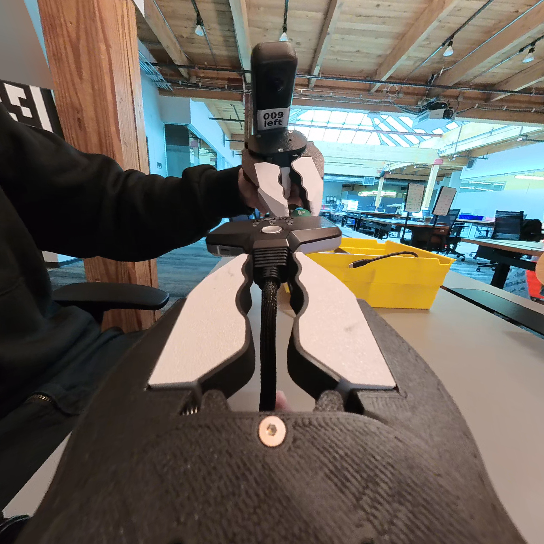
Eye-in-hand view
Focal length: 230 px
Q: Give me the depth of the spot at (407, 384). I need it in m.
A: about 0.063 m
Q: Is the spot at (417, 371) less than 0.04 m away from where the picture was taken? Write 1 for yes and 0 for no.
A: 0
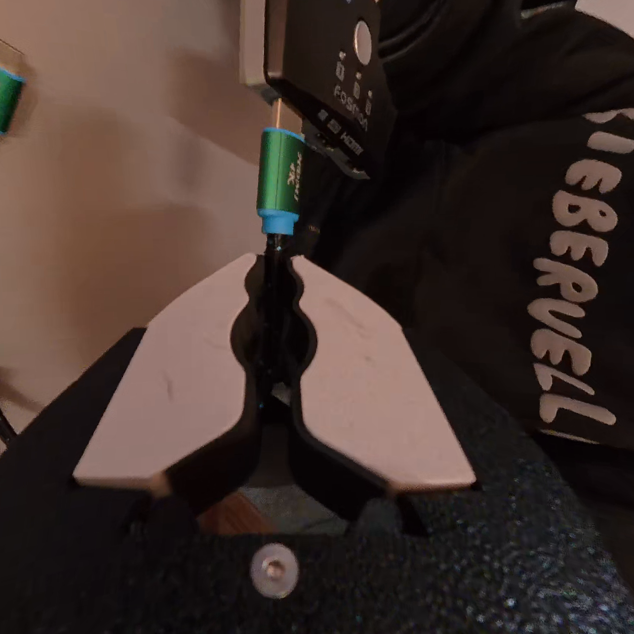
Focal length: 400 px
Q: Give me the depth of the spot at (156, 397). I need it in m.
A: about 0.074 m
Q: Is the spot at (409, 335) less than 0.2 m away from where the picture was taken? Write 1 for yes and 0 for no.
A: 1
